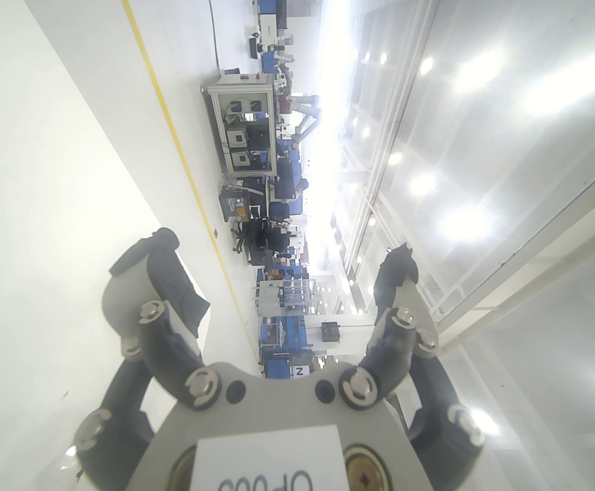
z offset the point at [351, 121] from the point at [315, 39]: 0.91 m
the point at [489, 401] depth value: 3.61 m
real distance the point at [123, 72] to the point at [120, 167]: 1.58 m
camera proximity the point at [123, 72] vs the point at [183, 55]: The point at [123, 72]
farther object (the point at [120, 167] | the point at [301, 338]): The point at [301, 338]
